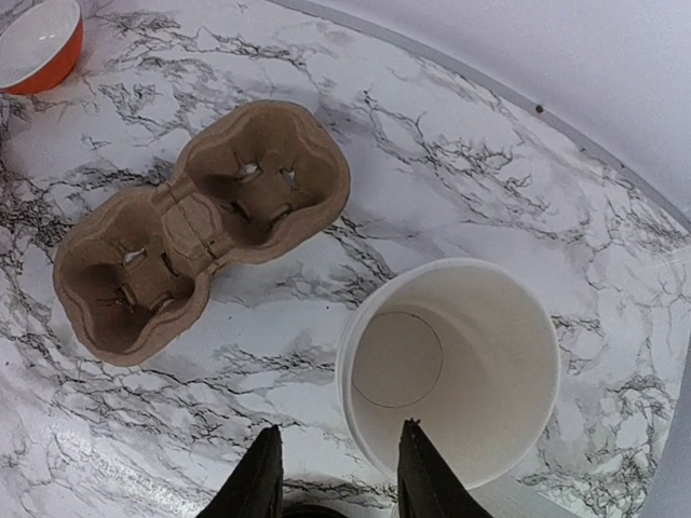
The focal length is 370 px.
Report the horizontal and vertical correction that brings the gripper in line with the brown pulp cup carrier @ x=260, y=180. (in centimeters) Roughly 5.7cm to the left and 1.8cm up.
Project the fingertip-to-brown pulp cup carrier vector onto the approach axis: how long is it (centimeters)? Roughly 21.1cm ahead of the tips.
